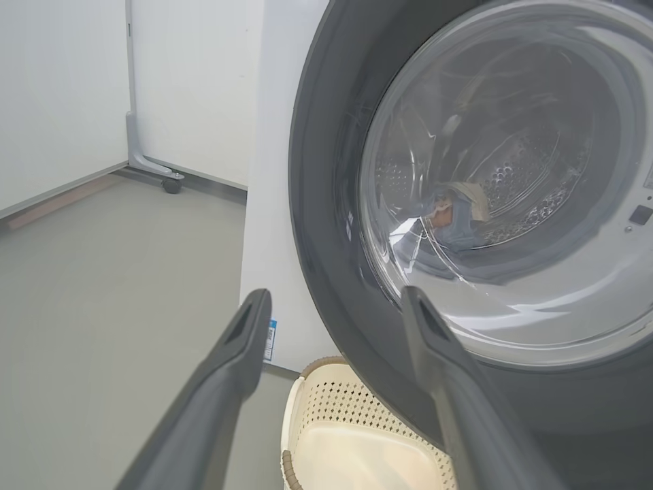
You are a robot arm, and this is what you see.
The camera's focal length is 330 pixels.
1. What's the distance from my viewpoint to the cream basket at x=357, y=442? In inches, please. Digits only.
19.4
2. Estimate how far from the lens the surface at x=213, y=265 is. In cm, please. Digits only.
76.4
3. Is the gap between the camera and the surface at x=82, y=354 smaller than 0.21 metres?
no
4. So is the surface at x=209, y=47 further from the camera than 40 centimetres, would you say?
yes
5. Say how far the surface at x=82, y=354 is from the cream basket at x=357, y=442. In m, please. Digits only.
0.446
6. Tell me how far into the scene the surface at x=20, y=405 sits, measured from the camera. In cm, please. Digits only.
43.1
